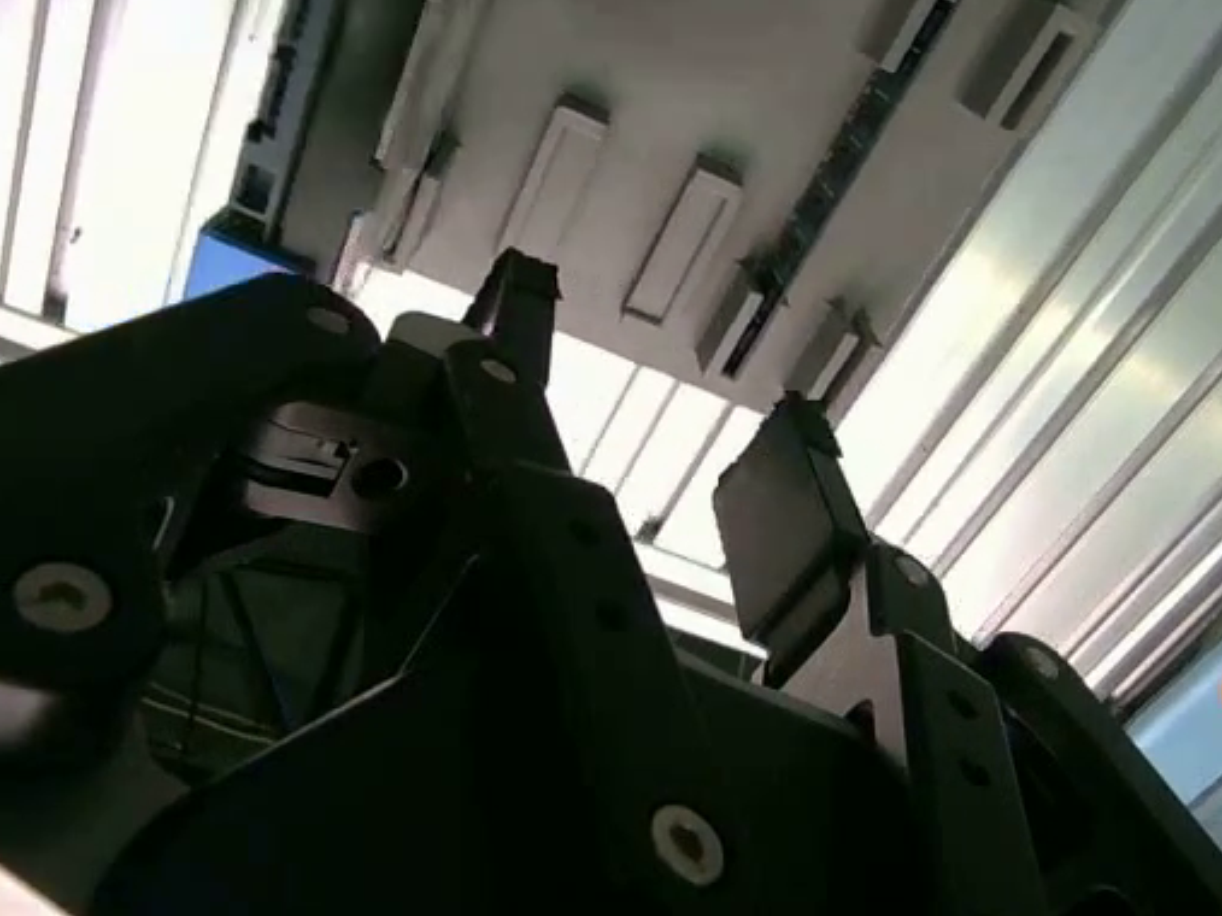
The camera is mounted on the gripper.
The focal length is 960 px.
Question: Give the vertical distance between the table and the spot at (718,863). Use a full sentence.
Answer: The spot at (718,863) is 0.278 m above the table.

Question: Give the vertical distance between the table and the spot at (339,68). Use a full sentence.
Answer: Relative to the table, the height of the spot at (339,68) is 0.157 m.

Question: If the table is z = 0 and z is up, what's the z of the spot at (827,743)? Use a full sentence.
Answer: Relative to the table, the height of the spot at (827,743) is 0.255 m.

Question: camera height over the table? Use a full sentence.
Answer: The lens's height over the table is 0.318 m.

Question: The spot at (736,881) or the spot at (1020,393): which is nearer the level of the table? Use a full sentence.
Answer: Of the spot at (736,881) and the spot at (1020,393), the spot at (1020,393) is lower.

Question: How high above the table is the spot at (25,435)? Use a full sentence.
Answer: The spot at (25,435) is 0.256 m above the table.

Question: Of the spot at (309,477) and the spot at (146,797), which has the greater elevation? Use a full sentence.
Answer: The one that's higher is the spot at (146,797).

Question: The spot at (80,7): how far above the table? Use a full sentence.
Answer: Relative to the table, the height of the spot at (80,7) is 0.000 m.

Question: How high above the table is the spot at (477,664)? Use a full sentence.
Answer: Relative to the table, the height of the spot at (477,664) is 0.258 m.

